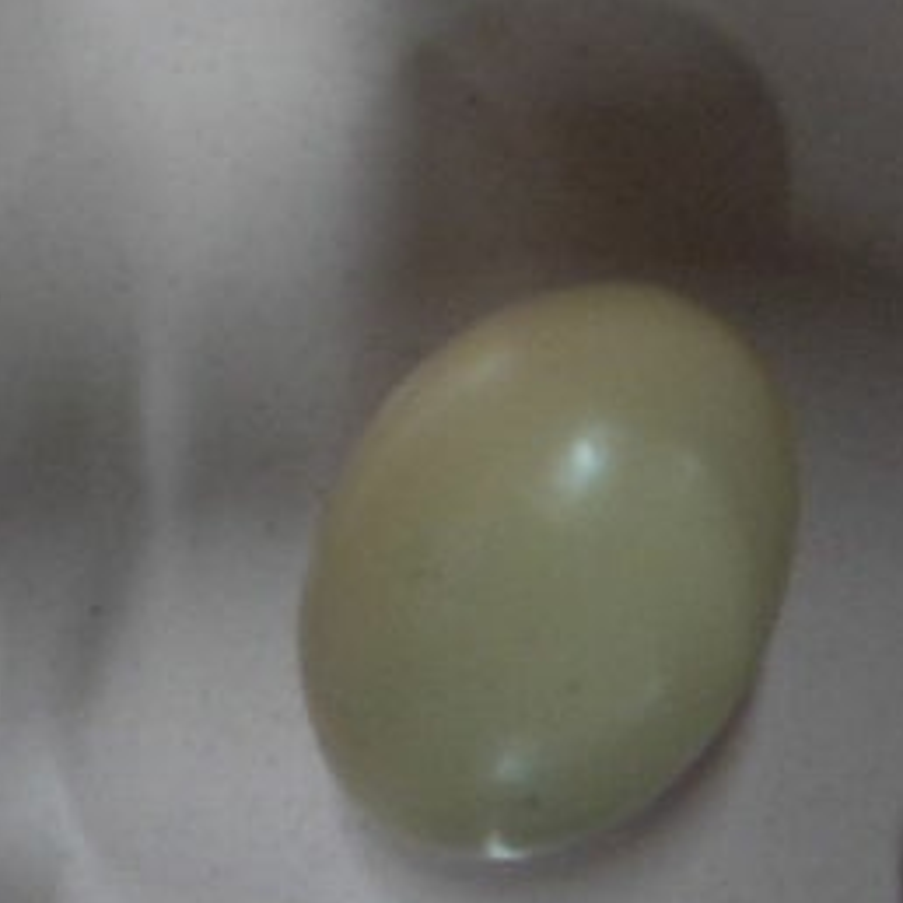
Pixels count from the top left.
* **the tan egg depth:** 6 inches
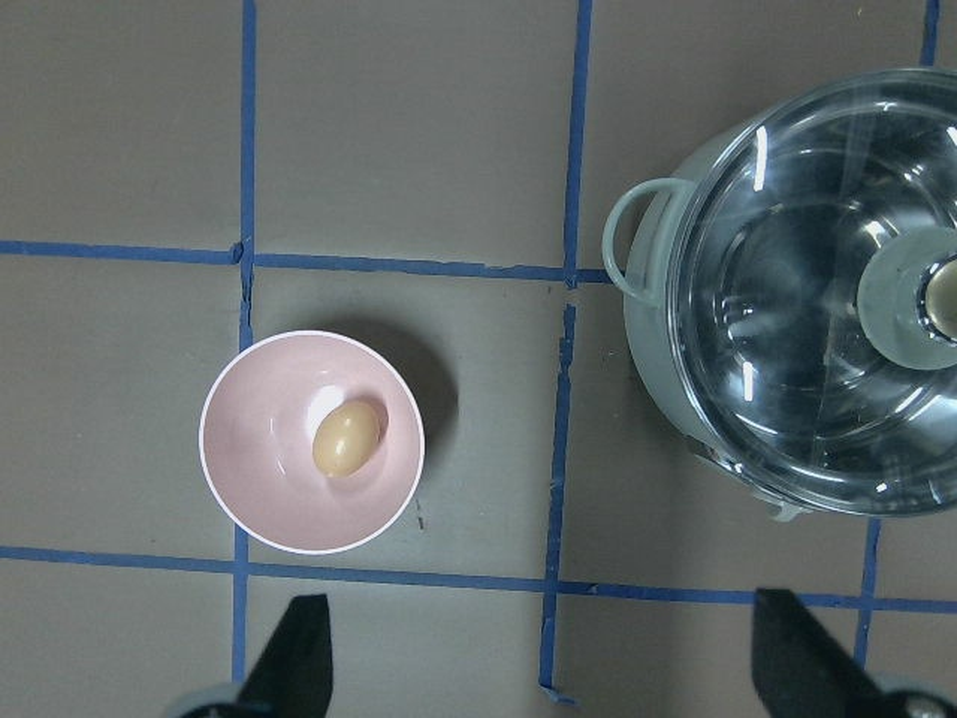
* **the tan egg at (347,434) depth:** 19 inches
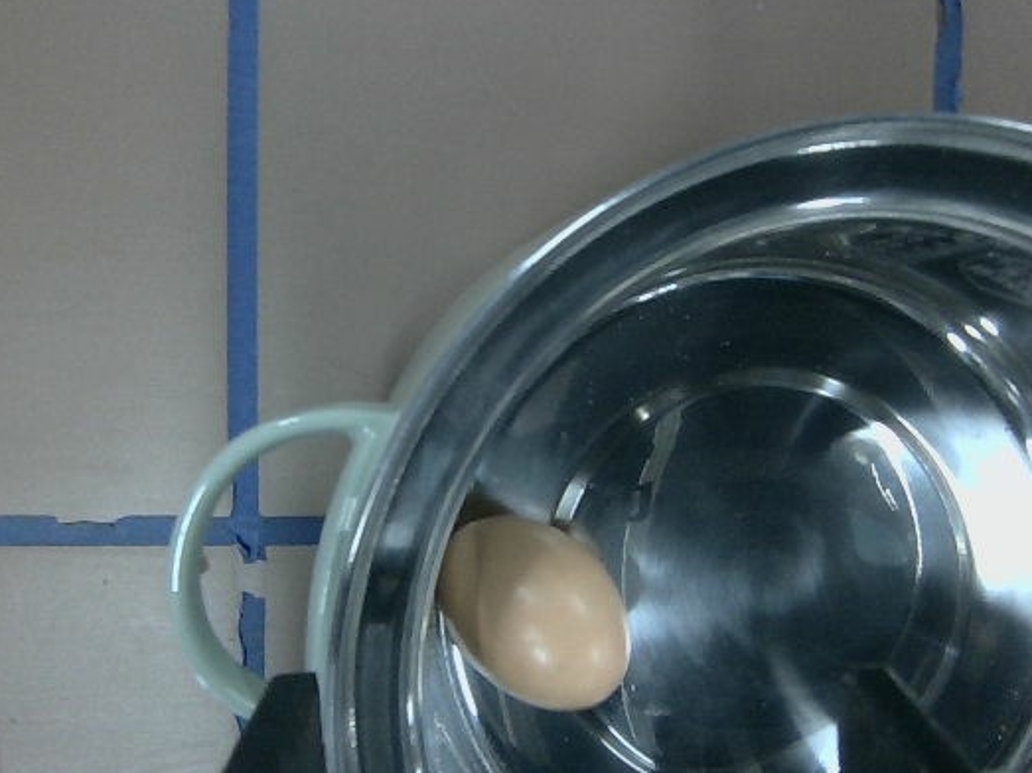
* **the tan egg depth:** 9 inches
